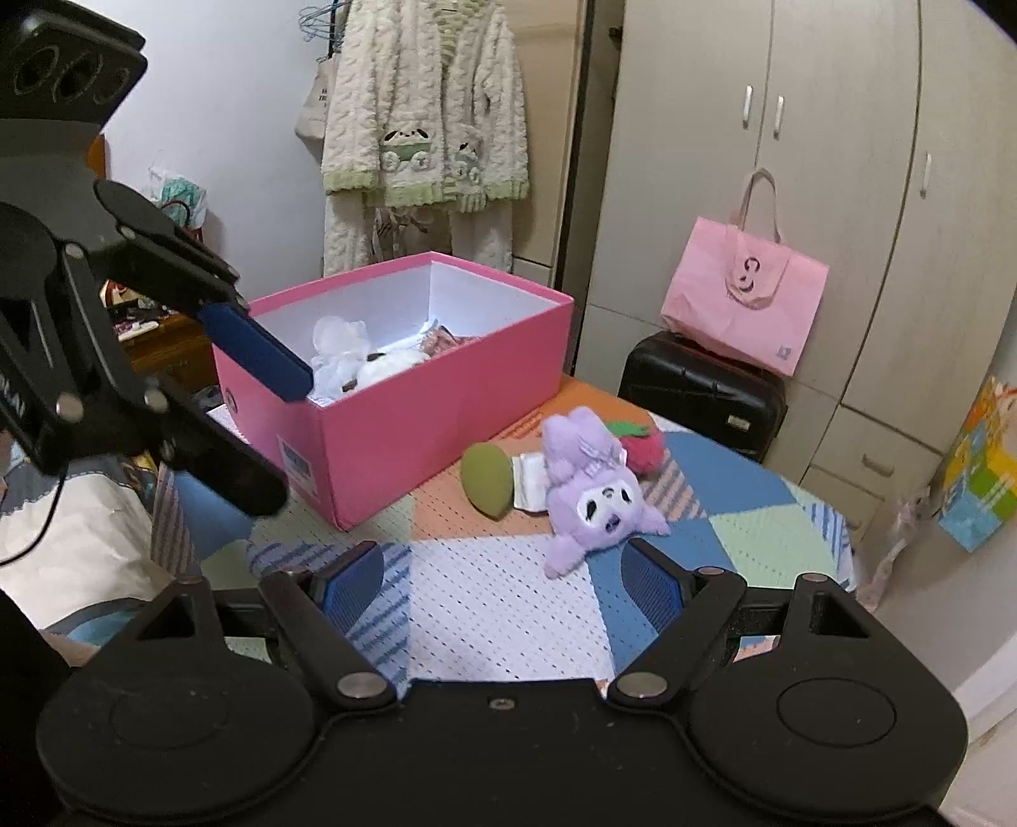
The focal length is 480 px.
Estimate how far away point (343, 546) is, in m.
0.32
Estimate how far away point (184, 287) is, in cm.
15.3
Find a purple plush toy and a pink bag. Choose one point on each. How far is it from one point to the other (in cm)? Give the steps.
Purple plush toy: at (595, 498), depth ≈ 32.2 cm
Pink bag: at (743, 294), depth ≈ 85.6 cm
Gap in the image plane ≈ 55.5 cm
Depth gap = 85.6 - 32.2 = 53.4 cm
Straight-line distance = sqrt(gap in the image plane^2 + depth gap^2) = sqrt(55.5^2 + 53.4^2) = 77.0 cm
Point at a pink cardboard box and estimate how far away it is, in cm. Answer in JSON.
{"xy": [358, 451], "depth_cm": 30.5}
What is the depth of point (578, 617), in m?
0.29
